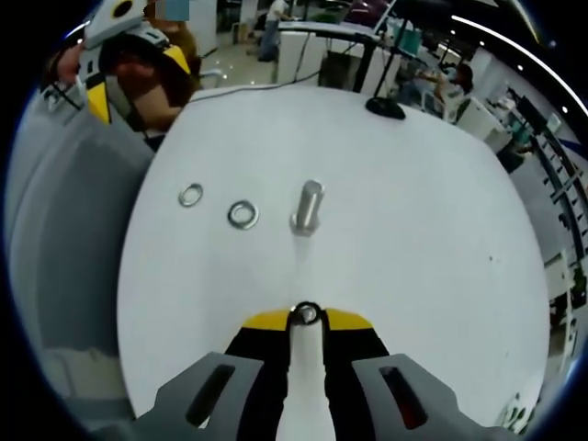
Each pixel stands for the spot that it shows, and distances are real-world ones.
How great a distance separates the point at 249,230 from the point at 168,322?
0.137m

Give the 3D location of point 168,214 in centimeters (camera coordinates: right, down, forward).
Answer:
(-16.5, -1.3, 20.4)

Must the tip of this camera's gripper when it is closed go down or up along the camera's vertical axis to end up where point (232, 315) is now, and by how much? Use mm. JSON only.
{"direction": "down", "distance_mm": 24}

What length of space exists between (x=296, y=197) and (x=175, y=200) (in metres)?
0.159

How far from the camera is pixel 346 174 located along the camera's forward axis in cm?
26.6

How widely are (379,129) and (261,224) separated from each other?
0.316 metres

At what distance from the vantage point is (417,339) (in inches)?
6.59

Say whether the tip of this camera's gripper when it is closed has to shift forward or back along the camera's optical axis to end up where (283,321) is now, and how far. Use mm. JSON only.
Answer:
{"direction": "back", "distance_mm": 37}

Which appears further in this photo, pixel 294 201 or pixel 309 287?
pixel 294 201

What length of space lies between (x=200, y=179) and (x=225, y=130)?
112 millimetres

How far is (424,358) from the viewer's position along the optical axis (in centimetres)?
15.5

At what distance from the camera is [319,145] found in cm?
28.8

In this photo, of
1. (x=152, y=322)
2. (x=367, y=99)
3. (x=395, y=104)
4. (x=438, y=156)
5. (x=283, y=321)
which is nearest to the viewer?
(x=283, y=321)

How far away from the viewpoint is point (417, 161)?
314 mm

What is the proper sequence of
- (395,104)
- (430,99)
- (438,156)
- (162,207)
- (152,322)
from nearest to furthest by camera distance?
1. (152,322)
2. (162,207)
3. (438,156)
4. (395,104)
5. (430,99)

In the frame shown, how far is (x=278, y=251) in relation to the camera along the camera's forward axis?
0.661 ft

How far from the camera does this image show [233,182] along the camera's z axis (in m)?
0.236

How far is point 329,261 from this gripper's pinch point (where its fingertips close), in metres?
0.085

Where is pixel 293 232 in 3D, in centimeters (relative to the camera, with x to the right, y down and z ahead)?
(-0.7, 0.8, 21.3)

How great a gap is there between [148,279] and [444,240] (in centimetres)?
39.5

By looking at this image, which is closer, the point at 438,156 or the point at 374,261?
the point at 374,261

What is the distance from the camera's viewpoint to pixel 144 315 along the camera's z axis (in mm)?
145

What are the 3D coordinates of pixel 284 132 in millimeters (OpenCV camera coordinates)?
(-26, -152, 295)

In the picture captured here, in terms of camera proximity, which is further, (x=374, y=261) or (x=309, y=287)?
(x=374, y=261)

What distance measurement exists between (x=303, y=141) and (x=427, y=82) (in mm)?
1995

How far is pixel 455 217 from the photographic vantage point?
0.860ft

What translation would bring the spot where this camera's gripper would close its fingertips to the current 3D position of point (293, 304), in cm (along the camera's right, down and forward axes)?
(-1.1, 1.5, 5.2)
